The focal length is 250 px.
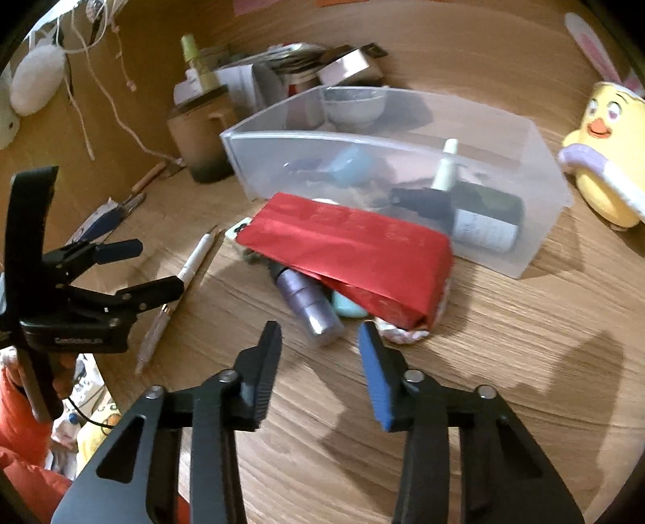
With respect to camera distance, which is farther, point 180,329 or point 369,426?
point 180,329

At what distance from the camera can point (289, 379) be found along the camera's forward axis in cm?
12.5

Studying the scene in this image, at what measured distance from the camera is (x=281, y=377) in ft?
0.415

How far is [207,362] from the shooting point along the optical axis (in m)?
0.138

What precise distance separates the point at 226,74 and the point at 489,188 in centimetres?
34.4

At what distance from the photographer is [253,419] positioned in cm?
6.1

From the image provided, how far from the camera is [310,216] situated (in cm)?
15.9

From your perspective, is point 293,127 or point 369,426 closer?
point 369,426

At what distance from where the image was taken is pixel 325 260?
0.133 metres

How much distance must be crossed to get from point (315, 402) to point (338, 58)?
37.8 cm

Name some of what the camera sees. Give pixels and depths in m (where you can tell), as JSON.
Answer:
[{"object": "yellow plush chick", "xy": [599, 195]}, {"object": "dark bottle", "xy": [484, 222], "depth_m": 0.121}, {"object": "clear plastic bin", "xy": [536, 226]}, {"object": "red packet", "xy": [355, 250], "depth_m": 0.133}, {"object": "purple tube", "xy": [311, 306], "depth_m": 0.131}, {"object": "white pen", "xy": [190, 270], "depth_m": 0.186}]

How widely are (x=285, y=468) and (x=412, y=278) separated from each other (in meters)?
0.115

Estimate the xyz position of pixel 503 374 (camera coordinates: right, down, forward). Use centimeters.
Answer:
(10.2, 5.9, 9.9)

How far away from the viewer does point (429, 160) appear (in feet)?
0.373

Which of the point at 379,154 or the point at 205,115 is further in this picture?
the point at 205,115

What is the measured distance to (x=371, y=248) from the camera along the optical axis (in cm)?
13.2

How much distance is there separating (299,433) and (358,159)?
0.157 metres

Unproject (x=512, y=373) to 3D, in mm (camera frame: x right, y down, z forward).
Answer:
(109, 59, 98)
